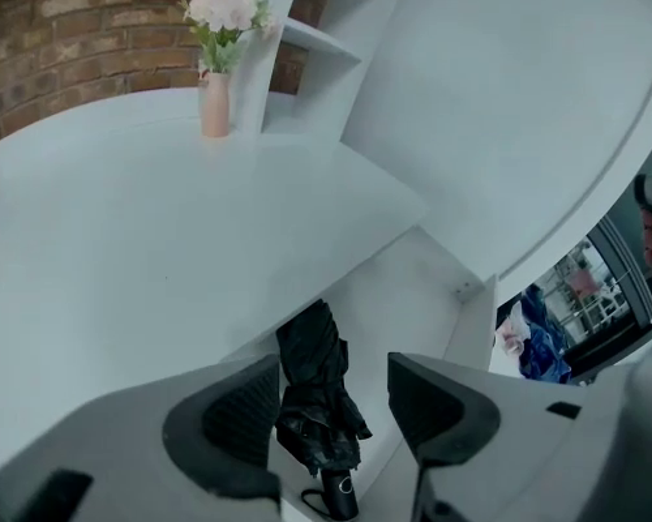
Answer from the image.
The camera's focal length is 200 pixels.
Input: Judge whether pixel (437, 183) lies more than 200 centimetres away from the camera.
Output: Nope
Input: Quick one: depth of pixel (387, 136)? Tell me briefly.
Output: Looking through the camera, pixel (387, 136) is about 75.1 centimetres away.
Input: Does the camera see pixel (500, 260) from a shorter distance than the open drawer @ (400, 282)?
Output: Nope
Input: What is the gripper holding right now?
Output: It doesn't appear to be holding anything, as its jaws are open.
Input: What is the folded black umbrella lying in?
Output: An open white drawer.
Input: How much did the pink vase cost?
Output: I can't tell what the vase cost from this photo.
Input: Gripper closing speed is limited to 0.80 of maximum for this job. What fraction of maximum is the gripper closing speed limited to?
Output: The gripper closing speed is limited to 0.80 of maximum.
